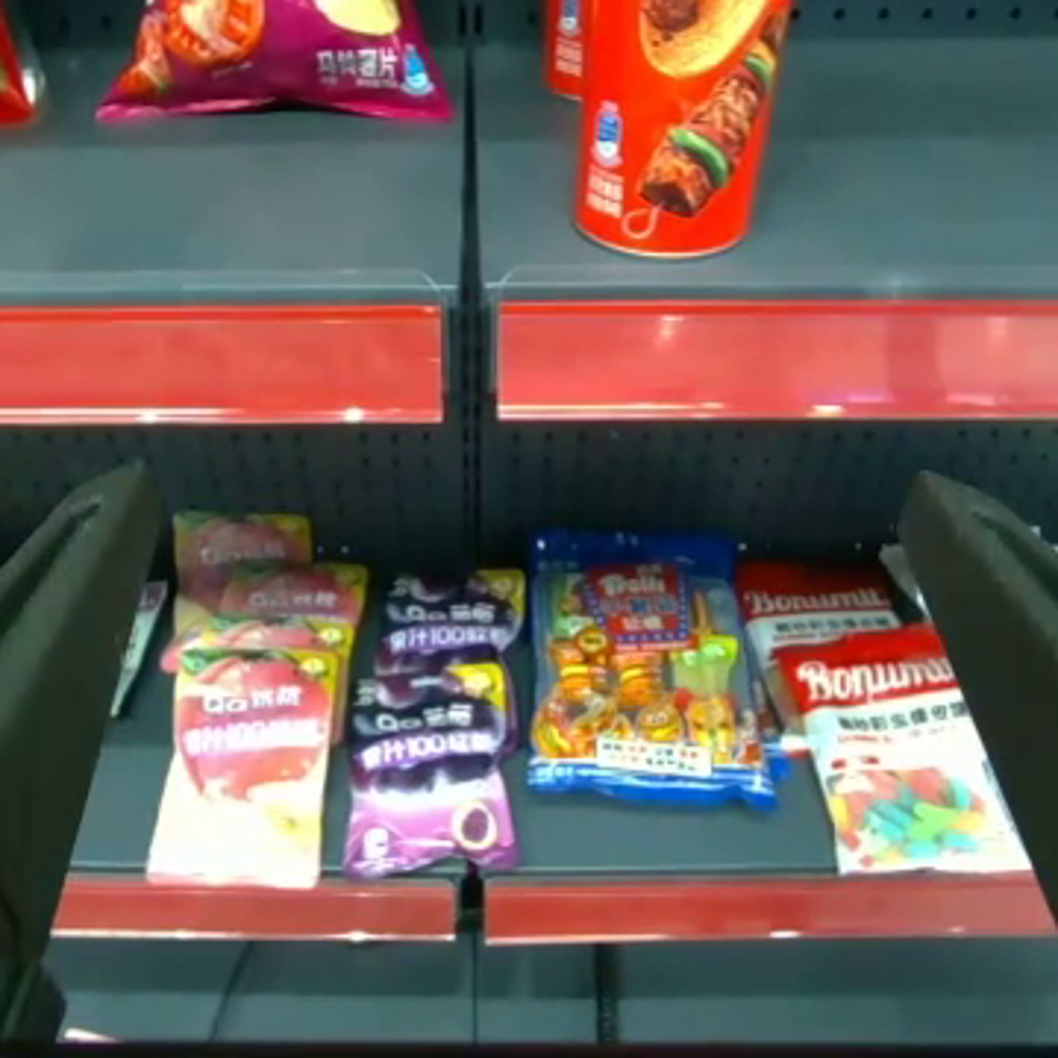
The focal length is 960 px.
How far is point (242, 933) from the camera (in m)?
0.612
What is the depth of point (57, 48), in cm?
53.9
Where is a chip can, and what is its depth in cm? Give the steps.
Pixel: (683, 54)
Edge pixels: (584, 121), (765, 131)
Size in pixels = √((765 − 584)² + (131 − 121)²) = 181 px
Physical size ≈ 6.1 cm
Depth = focal length × physical size ÷ size in pixels = 960 × 6.1 ÷ 181 = 32.4 cm
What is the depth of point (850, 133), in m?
0.426
